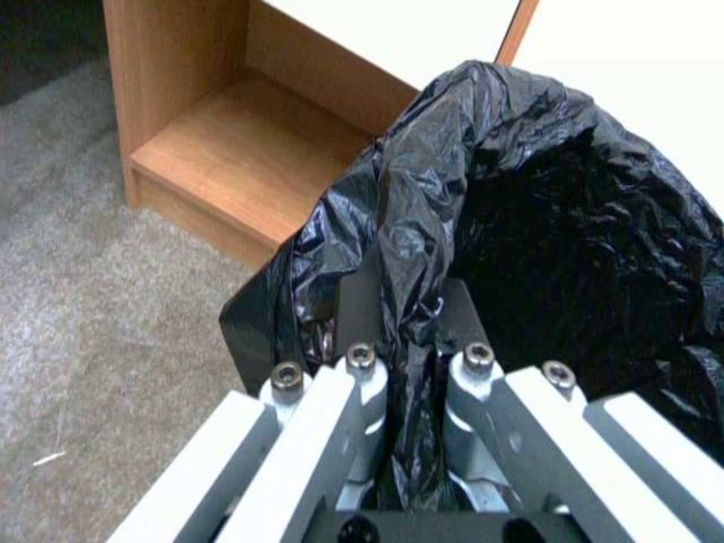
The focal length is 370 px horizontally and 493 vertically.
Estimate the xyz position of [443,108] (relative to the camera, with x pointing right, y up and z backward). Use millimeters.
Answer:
(31, 44, -135)

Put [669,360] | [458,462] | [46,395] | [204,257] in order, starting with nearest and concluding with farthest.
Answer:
[458,462] → [669,360] → [46,395] → [204,257]

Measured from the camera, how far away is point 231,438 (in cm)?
7.5

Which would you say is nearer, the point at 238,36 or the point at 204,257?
the point at 204,257

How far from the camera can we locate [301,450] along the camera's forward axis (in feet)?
0.230

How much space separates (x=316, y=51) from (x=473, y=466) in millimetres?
657

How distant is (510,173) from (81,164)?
599mm

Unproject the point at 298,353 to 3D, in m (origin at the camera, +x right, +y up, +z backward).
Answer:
(-0.022, -0.022, -0.129)

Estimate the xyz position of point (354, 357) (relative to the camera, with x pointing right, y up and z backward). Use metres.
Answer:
(-0.002, -0.016, -0.092)

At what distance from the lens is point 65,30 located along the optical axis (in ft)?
2.217

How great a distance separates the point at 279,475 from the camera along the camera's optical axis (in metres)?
0.065

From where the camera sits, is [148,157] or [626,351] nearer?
[626,351]

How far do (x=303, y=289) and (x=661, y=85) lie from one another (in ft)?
1.094

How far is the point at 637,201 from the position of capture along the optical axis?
0.177 meters

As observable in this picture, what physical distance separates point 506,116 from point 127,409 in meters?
0.408

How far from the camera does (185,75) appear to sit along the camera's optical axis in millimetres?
523

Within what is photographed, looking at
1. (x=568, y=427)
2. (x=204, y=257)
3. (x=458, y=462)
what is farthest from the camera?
(x=204, y=257)

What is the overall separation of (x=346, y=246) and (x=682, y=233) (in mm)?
164

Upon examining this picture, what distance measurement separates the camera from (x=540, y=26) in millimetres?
294

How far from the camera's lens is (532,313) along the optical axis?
0.207 meters

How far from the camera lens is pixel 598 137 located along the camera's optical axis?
0.553ft

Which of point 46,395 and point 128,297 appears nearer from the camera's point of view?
point 46,395

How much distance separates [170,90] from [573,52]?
1.575 feet
